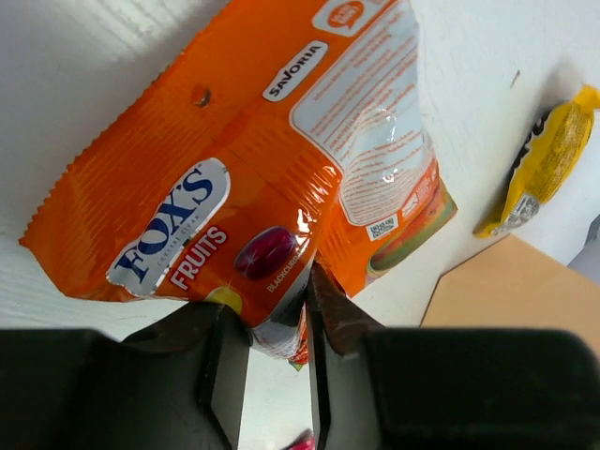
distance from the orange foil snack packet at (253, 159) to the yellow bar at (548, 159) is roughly twenty-five centimetres
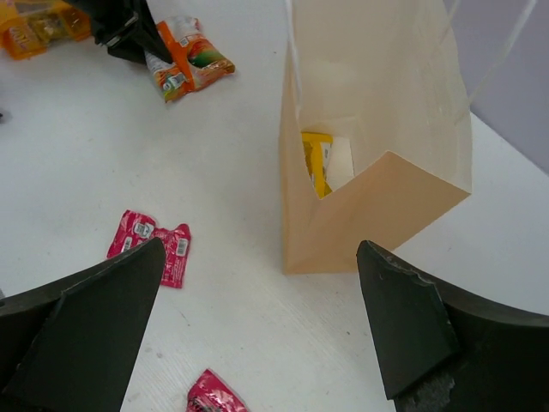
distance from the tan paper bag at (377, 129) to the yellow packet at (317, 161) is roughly nine centimetres
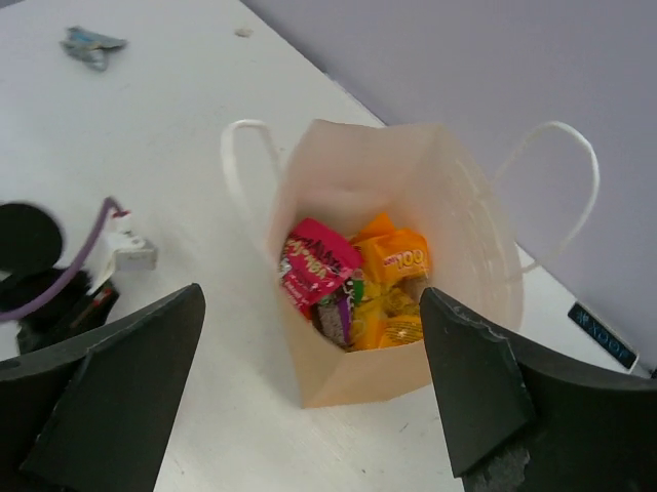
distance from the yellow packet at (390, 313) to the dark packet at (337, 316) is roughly six centimetres
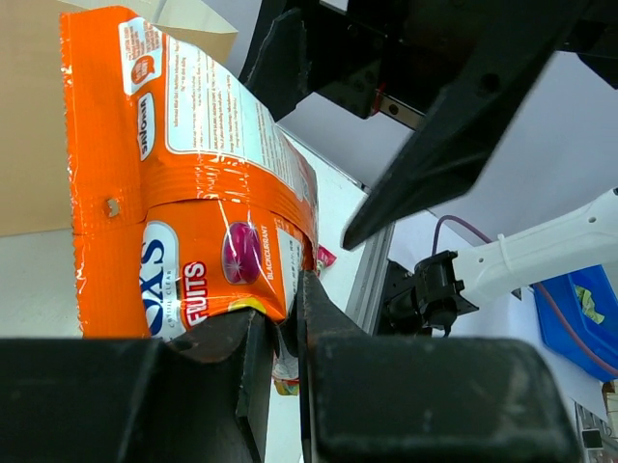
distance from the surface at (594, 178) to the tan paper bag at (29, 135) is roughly seventy-nine centimetres
